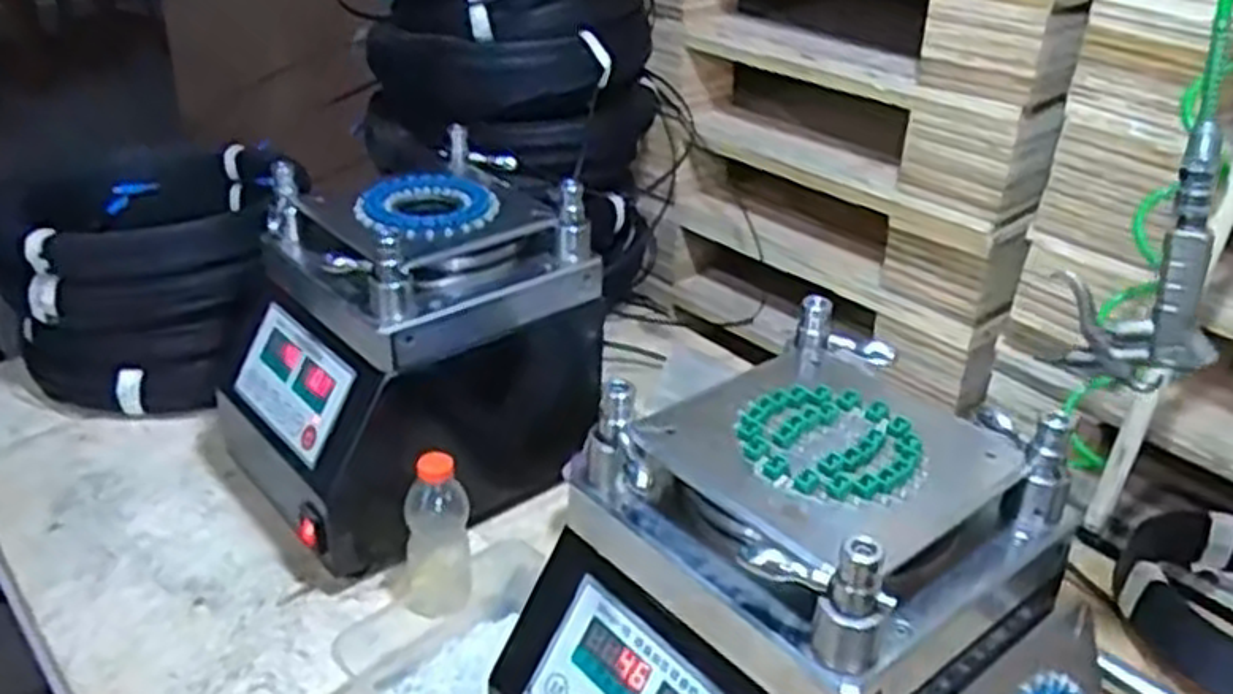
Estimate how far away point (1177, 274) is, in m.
0.627
